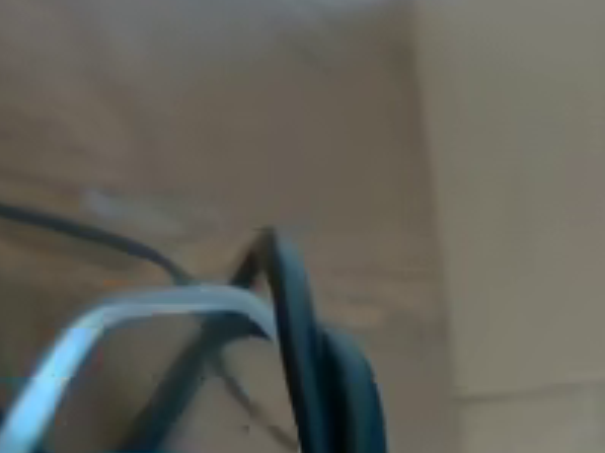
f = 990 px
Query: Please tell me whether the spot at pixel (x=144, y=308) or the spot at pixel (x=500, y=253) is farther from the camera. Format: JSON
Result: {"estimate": "spot at pixel (x=500, y=253)"}
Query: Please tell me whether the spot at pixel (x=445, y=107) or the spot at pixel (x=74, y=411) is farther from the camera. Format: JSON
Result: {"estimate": "spot at pixel (x=445, y=107)"}
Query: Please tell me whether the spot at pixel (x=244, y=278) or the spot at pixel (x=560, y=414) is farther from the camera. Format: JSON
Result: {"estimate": "spot at pixel (x=560, y=414)"}
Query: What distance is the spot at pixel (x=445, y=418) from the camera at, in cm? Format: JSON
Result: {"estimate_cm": 88.3}
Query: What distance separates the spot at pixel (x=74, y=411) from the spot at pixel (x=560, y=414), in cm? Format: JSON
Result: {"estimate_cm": 57.3}
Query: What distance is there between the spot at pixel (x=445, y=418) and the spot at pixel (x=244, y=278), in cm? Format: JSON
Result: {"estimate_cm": 36.9}
